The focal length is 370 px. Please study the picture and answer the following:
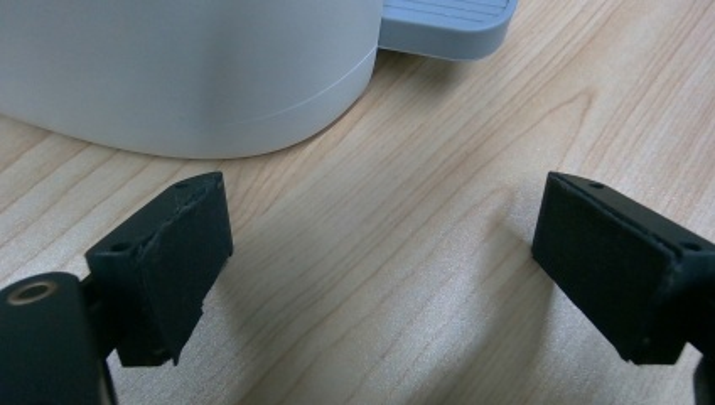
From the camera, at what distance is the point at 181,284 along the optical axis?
71 millimetres

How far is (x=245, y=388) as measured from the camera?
88 mm

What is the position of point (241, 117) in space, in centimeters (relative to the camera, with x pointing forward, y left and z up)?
(9.4, 3.0, 2.2)

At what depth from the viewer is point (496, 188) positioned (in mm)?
110

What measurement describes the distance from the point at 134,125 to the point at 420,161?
81 mm

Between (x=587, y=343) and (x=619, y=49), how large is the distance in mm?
107

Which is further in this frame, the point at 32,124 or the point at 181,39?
the point at 32,124

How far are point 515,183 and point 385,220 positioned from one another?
4.2 centimetres

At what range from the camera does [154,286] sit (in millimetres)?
63

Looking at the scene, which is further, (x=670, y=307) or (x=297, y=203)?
(x=297, y=203)

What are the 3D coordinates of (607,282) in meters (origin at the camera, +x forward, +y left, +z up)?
(0.071, -0.049, -0.016)

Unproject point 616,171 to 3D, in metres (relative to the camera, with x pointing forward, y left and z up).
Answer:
(0.113, -0.080, 0.010)

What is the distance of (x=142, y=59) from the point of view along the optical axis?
3.06 inches

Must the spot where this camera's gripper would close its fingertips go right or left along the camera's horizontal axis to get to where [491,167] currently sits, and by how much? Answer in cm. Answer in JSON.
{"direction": "right", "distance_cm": 3.1}

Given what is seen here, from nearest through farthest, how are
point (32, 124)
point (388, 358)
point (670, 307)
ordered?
point (670, 307)
point (388, 358)
point (32, 124)

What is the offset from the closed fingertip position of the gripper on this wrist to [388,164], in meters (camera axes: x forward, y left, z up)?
(0.001, 0.000, 0.014)

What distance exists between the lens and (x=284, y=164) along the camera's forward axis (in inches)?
4.43

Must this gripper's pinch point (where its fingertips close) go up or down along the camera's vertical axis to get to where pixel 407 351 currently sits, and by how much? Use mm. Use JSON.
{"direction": "down", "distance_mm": 35}

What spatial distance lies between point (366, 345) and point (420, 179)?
50 millimetres

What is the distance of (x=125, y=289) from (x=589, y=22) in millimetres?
170

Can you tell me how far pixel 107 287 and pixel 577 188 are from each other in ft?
0.305

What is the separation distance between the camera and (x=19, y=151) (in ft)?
0.370

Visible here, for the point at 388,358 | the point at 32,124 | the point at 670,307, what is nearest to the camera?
the point at 670,307

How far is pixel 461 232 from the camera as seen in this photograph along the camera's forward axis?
0.104m

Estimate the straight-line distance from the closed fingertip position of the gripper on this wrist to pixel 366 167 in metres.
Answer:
0.015

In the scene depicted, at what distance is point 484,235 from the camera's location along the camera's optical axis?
0.341ft
